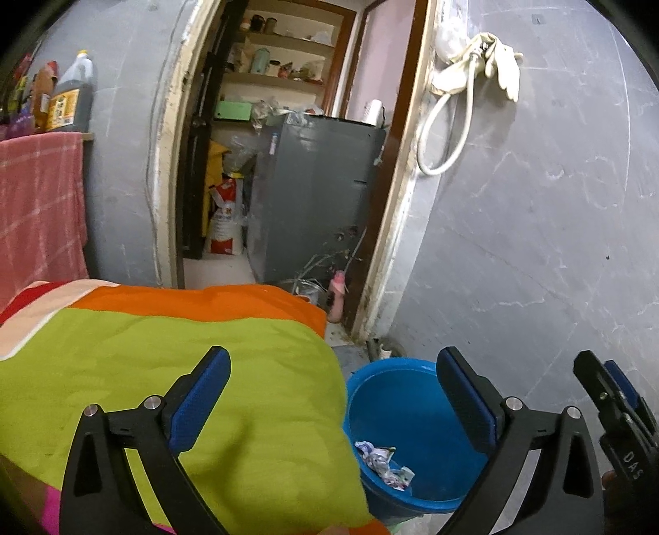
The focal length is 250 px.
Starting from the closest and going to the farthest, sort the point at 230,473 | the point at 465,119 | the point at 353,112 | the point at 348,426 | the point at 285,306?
the point at 230,473, the point at 348,426, the point at 285,306, the point at 465,119, the point at 353,112

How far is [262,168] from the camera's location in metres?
1.133

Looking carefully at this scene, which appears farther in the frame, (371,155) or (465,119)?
(371,155)

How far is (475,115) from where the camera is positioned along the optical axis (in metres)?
0.570

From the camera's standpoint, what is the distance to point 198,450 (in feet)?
0.394

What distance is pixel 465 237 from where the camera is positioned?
2.209 ft

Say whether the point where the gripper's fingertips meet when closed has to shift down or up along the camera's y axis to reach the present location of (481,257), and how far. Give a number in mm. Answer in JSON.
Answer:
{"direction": "up", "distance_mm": 90}

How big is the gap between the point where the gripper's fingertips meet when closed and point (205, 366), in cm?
6.5

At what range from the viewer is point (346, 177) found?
1054 millimetres

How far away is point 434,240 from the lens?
800 millimetres

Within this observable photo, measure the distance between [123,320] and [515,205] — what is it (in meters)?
0.798

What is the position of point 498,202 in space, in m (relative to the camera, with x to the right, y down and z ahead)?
(0.454, -0.202, 0.554)

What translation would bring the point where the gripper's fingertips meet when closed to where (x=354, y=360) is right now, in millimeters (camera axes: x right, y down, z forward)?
(90, 288, 811)

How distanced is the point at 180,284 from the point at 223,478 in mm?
757

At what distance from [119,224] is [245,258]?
102.3 cm

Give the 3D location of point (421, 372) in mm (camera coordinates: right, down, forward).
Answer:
(153, 161, 386)

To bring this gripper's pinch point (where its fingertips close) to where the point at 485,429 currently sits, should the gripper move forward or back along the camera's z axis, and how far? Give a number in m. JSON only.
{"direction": "back", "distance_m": 0.070}

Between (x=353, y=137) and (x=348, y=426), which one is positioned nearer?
(x=348, y=426)

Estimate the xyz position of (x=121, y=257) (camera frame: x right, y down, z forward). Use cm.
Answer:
(-58.6, -5.5, 52.5)

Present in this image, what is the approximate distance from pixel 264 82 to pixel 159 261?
1609 mm

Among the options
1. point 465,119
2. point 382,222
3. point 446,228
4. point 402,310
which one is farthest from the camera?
point 402,310

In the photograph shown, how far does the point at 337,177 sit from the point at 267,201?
322 mm

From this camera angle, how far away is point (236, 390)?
0.574 ft

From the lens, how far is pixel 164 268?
0.608 meters

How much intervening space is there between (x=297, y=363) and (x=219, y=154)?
4.842 feet

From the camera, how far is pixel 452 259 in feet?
2.375
